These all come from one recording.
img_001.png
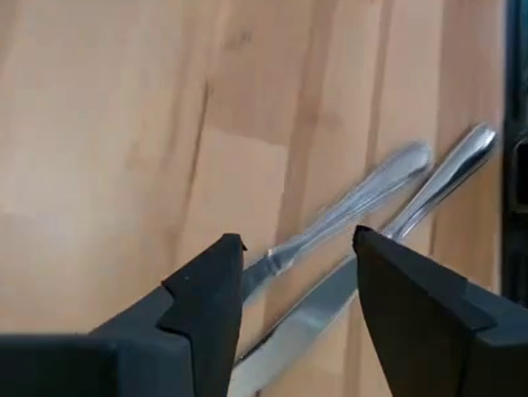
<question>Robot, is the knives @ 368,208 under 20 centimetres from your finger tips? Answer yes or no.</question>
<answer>yes</answer>
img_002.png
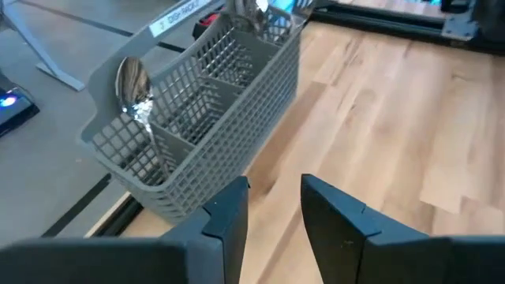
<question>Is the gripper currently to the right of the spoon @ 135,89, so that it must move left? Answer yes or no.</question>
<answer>yes</answer>
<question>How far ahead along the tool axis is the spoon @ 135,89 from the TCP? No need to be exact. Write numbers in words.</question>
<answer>seventeen centimetres</answer>
